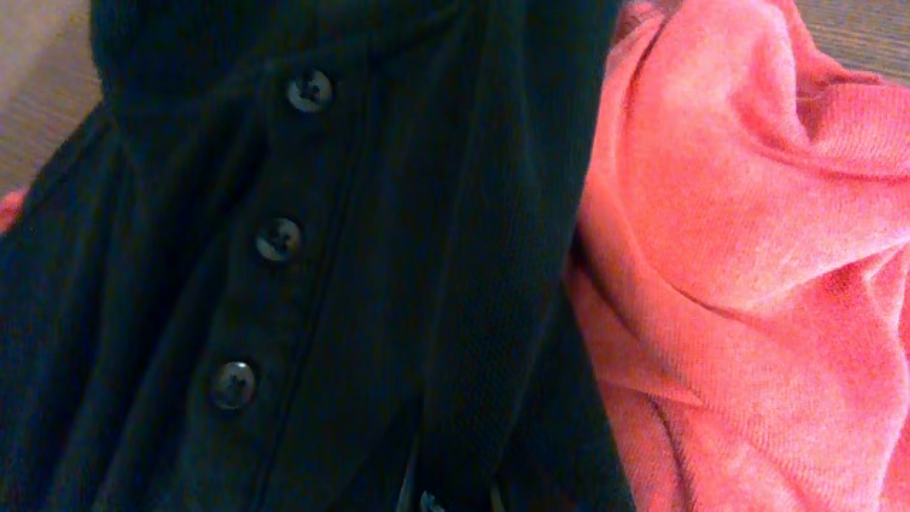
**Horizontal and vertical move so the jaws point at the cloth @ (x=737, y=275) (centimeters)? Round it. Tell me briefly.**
Shift it 6 centimeters to the right and 3 centimeters up.

